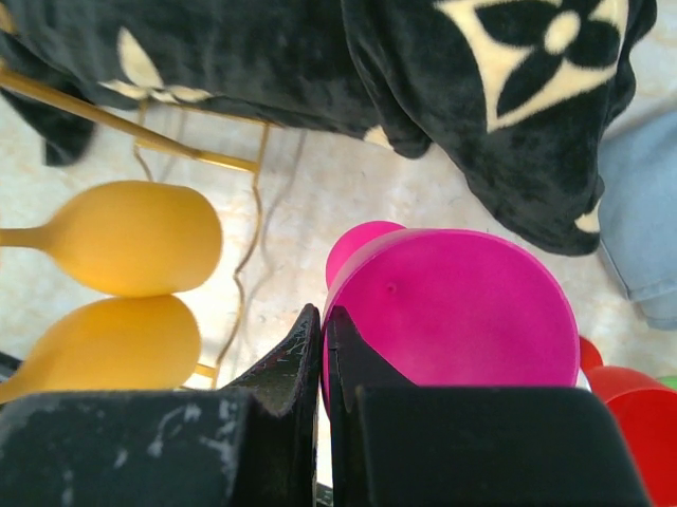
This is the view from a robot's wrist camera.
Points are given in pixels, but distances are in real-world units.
[INFO] straight-line distance point column 383, row 148 to point column 644, row 245: 27.1 centimetres
[INFO] point column 150, row 246 z-depth: 24.8 centimetres
[INFO] sensor-to-point column 342, row 169 distance: 46.8 centimetres
[INFO] sensor-to-point column 383, row 148 distance: 45.9 centimetres
[INFO] estimated depth of point column 169, row 252: 26.1 centimetres
[INFO] depth order point column 201, row 115 vs point column 614, row 152 - farther: Point column 201, row 115
[INFO] est. distance point column 169, row 252 to point column 614, row 152: 40.8 centimetres
[INFO] point column 150, row 246 → point column 342, row 169 length: 26.6 centimetres
